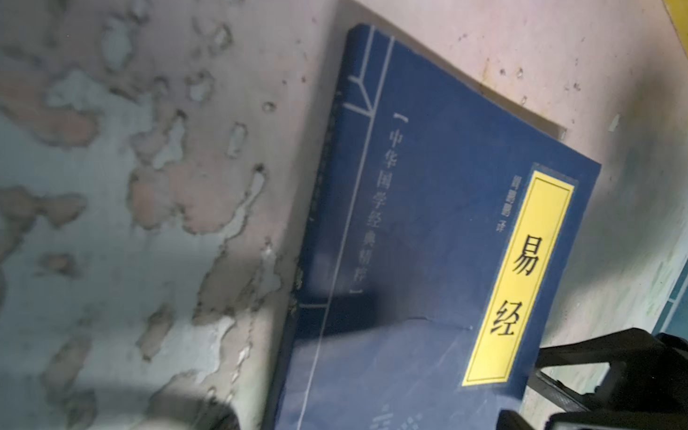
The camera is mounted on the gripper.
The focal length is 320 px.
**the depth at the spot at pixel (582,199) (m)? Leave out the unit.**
0.13

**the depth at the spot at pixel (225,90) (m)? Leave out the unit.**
0.07

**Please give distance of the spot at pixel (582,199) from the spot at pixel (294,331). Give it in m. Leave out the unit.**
0.13

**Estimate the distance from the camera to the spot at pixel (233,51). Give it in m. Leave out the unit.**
0.07

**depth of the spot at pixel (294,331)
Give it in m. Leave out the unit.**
0.09

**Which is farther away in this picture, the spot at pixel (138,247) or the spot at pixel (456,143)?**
spot at pixel (456,143)

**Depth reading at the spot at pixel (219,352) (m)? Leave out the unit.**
0.08

